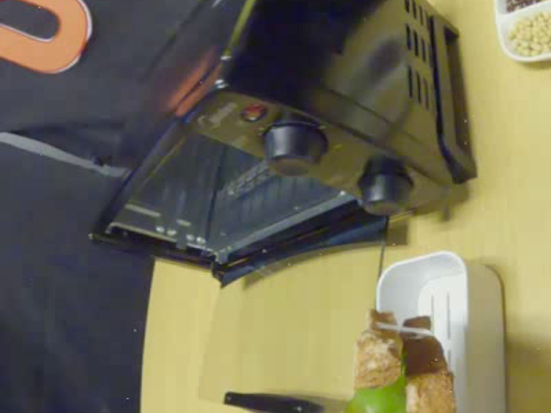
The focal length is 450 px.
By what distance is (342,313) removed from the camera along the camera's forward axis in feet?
1.202

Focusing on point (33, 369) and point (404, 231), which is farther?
point (33, 369)

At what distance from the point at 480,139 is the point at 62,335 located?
50.48 inches

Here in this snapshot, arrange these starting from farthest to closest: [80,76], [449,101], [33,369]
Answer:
[33,369], [80,76], [449,101]

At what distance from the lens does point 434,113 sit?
0.291 m

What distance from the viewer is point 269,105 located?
0.218 m

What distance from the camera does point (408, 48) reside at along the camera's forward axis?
0.304 m

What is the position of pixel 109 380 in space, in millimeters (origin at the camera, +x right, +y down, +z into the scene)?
(-541, 570, 1206)

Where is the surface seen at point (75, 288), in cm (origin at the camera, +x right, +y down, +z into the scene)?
(-62.2, 25.2, 123.5)

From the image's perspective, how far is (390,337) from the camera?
125 mm

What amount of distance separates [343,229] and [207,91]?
186 millimetres

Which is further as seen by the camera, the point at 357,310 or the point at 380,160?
the point at 357,310

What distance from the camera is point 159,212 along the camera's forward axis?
521 millimetres

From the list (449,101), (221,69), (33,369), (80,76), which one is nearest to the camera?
(221,69)

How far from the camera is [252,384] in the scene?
1.490ft

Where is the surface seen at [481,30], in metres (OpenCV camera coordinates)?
(0.175, -0.191, 0.349)

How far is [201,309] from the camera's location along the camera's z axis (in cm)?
66.4

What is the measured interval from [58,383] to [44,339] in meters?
0.153

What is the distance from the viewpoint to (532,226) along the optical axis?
241 mm

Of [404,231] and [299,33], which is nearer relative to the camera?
[299,33]

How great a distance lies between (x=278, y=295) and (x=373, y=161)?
0.257 m

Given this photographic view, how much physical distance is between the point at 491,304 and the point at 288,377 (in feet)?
0.796

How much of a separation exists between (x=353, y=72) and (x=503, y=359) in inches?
8.43
